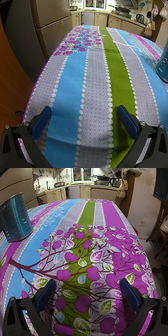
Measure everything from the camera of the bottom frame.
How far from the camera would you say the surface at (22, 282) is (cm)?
The camera is 10.8 cm from the surface at (22, 282).
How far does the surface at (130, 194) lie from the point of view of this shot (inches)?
Close to 28.1 in.
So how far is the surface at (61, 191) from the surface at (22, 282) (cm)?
My estimate is 223.7 cm.
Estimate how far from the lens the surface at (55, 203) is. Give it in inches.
Looks like 16.3 in.
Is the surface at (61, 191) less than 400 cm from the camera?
yep
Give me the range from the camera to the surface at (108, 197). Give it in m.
Roughly 1.033 m.
